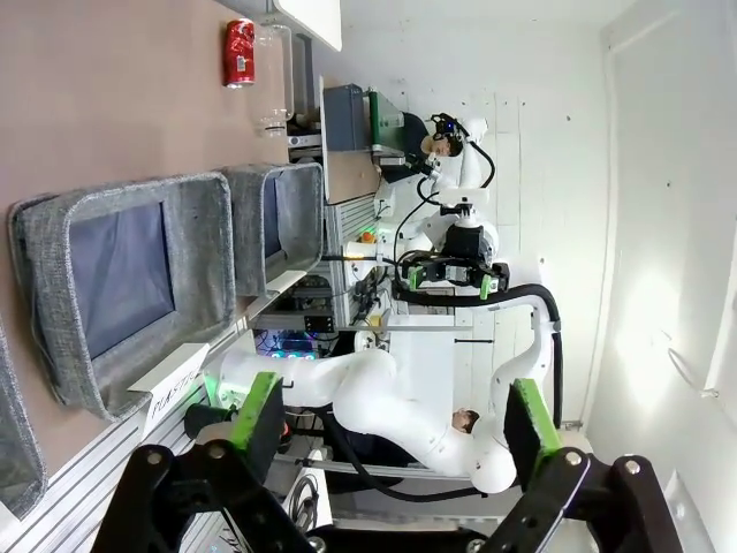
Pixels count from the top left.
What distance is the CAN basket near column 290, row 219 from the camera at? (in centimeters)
92.0
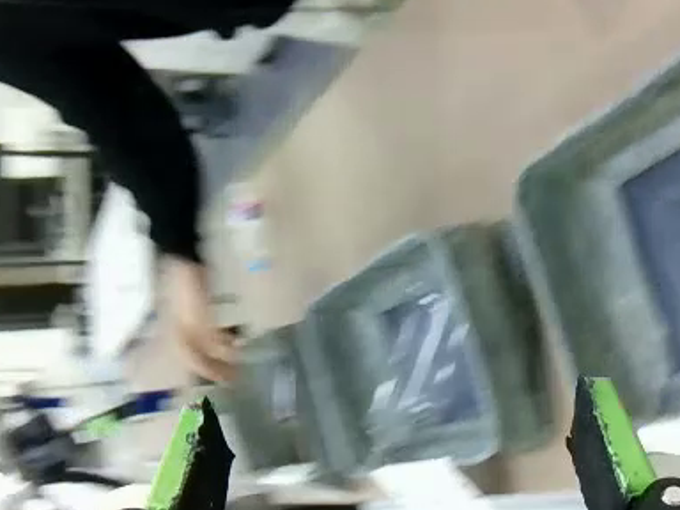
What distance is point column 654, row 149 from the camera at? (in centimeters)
45.7
